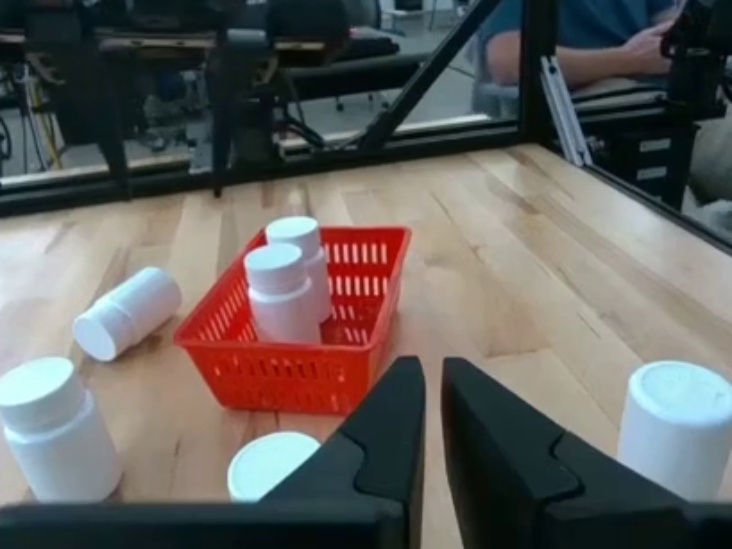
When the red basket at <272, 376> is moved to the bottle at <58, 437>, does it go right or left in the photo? left
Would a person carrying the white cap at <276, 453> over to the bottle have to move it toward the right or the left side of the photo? left
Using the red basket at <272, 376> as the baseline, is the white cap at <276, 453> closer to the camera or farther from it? closer
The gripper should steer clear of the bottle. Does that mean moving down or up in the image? up
